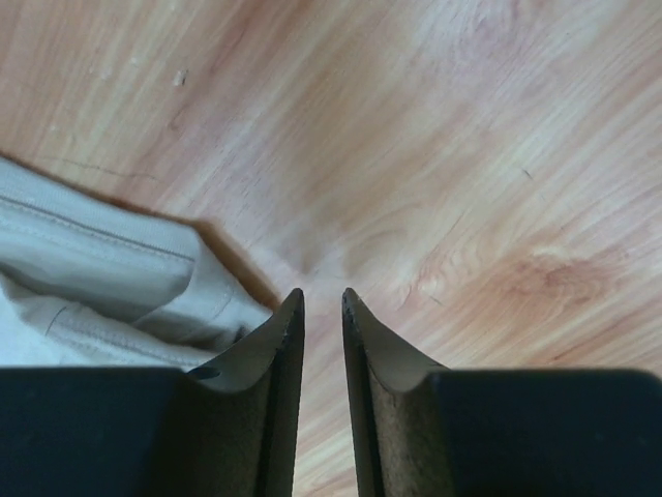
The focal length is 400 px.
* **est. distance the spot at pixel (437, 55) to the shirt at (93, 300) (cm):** 15
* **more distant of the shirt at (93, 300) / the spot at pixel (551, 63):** shirt at (93, 300)
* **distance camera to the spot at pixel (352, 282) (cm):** 16
